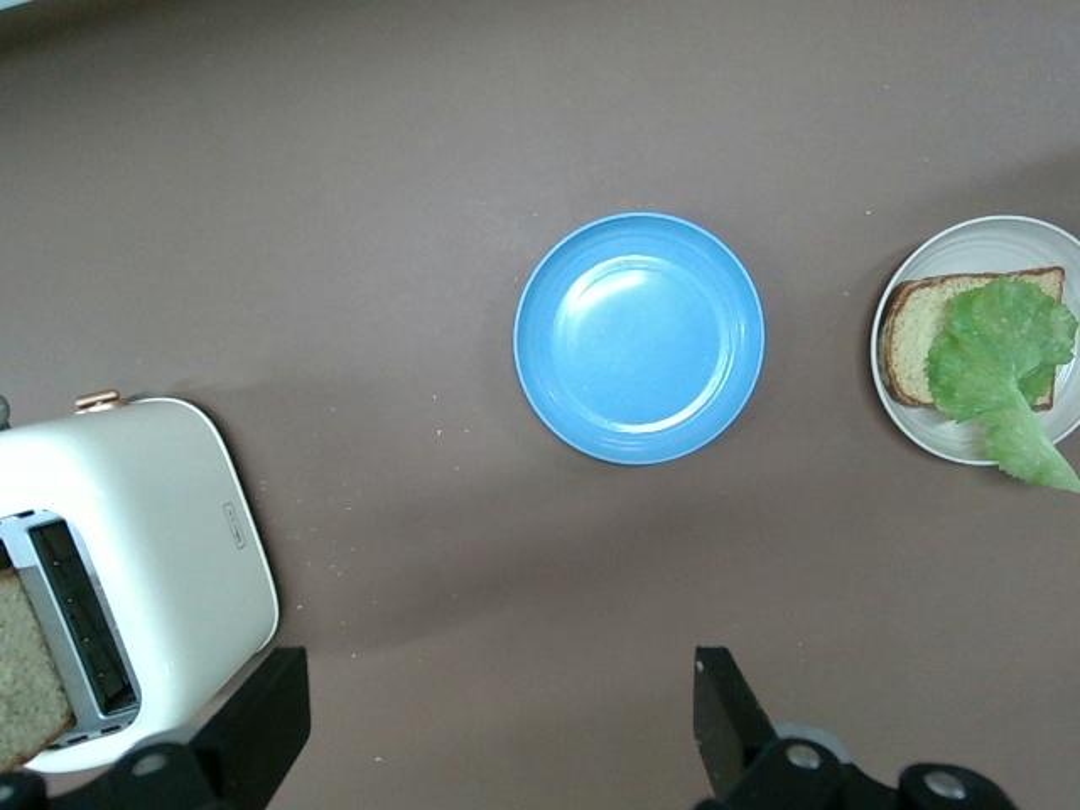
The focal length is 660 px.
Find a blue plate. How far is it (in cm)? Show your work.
Position in the image: (638, 338)
Edge pixels: (513, 339), (765, 339)
Size in the image = 765 - 513 = 252 px
Actual size ≈ 19.9 cm
Depth = focal length · actual size / size in the image = 660 · 19.9 / 252 = 52.1 cm
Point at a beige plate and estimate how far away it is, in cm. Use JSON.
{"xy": [962, 253], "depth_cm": 52.5}
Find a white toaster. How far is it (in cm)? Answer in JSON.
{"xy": [152, 540], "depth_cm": 41.6}
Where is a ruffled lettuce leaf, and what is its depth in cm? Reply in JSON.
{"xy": [999, 345], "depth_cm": 48.9}
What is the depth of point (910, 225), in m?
0.529
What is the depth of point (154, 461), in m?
0.445
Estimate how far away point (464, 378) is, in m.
0.544
